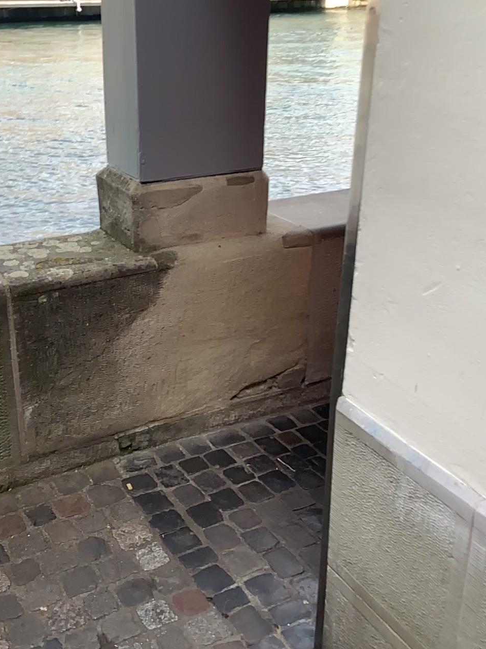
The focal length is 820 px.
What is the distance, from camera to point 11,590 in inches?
85.7

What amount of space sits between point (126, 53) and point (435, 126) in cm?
138

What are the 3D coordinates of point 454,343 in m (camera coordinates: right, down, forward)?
(0.35, 0.03, 1.38)

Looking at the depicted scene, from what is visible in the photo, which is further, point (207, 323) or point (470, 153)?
point (207, 323)

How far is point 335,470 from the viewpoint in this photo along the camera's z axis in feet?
5.68

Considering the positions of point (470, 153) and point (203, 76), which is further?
point (203, 76)

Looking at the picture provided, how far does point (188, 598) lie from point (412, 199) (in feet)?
4.15

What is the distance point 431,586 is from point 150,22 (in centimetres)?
172

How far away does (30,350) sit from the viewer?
247cm

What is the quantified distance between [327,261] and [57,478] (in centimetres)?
119

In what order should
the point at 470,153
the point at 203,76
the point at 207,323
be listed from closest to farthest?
the point at 470,153
the point at 203,76
the point at 207,323

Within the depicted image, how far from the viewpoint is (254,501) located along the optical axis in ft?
8.39

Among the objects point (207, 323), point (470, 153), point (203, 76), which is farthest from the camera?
point (207, 323)

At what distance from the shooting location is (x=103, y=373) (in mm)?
2649

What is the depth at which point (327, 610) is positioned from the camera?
187 centimetres

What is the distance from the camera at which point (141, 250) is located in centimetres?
266

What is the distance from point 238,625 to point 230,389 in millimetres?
1014

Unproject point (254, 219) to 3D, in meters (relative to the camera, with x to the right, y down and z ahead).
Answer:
(0.04, -0.36, 2.81)

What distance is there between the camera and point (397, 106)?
1415mm

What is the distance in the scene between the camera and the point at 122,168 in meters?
2.66

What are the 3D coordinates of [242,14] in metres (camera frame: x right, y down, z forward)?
(0.00, -0.96, 2.50)

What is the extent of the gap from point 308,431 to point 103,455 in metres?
0.73
